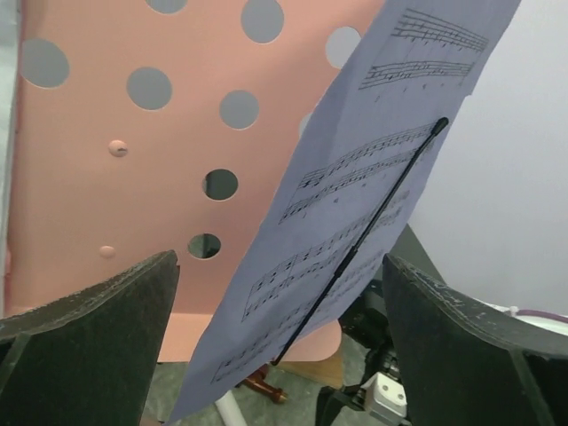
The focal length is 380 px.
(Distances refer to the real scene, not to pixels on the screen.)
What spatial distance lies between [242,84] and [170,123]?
0.040 metres

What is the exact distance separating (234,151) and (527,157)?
29.05 inches

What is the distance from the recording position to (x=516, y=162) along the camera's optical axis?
74.8cm

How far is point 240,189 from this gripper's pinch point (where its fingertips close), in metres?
0.078

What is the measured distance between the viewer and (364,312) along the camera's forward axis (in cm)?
53.1

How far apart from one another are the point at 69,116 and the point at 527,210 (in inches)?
32.76

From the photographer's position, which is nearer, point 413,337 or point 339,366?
point 413,337

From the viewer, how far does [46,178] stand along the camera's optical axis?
0.615 ft

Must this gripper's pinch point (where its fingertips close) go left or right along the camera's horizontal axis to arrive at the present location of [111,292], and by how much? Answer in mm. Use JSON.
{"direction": "left", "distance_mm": 43}

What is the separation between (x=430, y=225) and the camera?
873 millimetres

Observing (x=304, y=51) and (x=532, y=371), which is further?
(x=304, y=51)

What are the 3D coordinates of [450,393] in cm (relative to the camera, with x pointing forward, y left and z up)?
(8.2, -3.6, -3.9)

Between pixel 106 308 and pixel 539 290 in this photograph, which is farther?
pixel 539 290

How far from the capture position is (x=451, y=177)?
821mm

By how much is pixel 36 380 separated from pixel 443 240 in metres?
0.896

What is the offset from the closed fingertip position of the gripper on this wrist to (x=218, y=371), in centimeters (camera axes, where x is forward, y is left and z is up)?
(4.5, 3.1, -6.2)

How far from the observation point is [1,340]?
0.066 meters

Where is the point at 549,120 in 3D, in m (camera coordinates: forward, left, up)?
(0.701, -0.500, 0.174)

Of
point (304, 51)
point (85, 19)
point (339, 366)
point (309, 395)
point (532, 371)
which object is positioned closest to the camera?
point (532, 371)

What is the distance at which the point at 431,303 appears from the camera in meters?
0.093

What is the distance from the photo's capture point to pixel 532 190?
74.5cm

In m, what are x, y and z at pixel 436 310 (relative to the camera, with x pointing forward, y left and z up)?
(0.090, -0.036, -0.023)

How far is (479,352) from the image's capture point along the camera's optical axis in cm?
6.9

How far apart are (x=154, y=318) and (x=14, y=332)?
2.16 inches

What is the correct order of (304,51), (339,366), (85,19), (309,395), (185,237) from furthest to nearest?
(339,366), (309,395), (185,237), (304,51), (85,19)

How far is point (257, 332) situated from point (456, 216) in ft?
2.464

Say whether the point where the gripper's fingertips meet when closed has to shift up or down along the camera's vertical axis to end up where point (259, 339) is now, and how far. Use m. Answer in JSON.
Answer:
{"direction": "down", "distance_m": 0.051}
